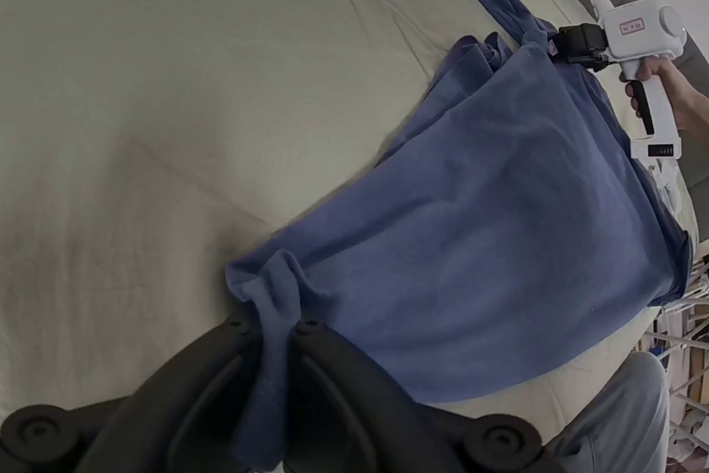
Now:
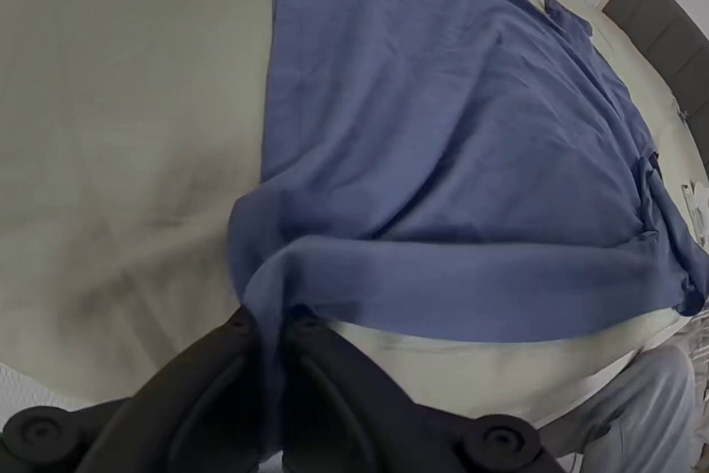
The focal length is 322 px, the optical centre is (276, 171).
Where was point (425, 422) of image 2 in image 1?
on the gripper
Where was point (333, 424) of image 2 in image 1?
on the gripper
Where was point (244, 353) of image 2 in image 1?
on the gripper
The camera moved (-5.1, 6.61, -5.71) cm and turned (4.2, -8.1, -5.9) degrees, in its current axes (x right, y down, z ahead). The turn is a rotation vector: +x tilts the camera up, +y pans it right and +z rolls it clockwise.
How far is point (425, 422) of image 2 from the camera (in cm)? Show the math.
Match in image 1: it moves with the camera, so can't triangulate
Estimated depth ≈ 4.8 cm
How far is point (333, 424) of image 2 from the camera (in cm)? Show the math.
Match in image 1: it moves with the camera, so can't triangulate
Estimated depth ≈ 5.9 cm
